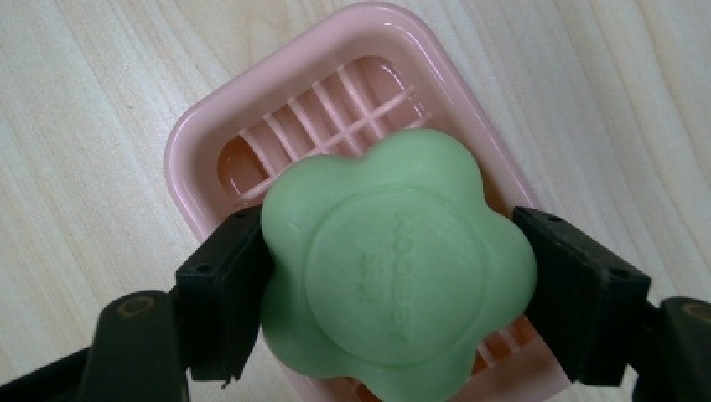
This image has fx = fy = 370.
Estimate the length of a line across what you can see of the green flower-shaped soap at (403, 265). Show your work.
Physical size ≈ 5.2 cm
Edge pixels: (277, 265), (534, 265)
Size in the image = 534 − 277 = 257 px
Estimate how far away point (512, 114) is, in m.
0.127
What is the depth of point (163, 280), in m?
0.135
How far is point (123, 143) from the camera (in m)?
0.133
